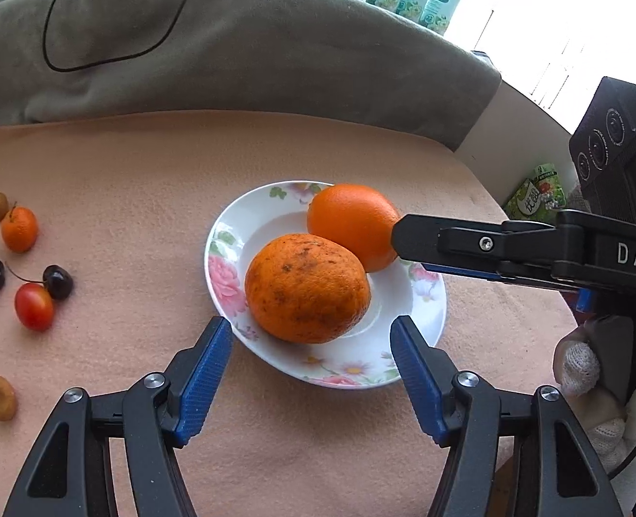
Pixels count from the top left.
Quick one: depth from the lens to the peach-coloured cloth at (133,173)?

239 millimeters

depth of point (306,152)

337 millimeters

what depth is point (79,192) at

206 millimeters

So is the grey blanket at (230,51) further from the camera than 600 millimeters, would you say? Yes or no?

no

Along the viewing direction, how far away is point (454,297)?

263 millimeters

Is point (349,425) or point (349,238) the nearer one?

point (349,425)

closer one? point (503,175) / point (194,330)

point (194,330)

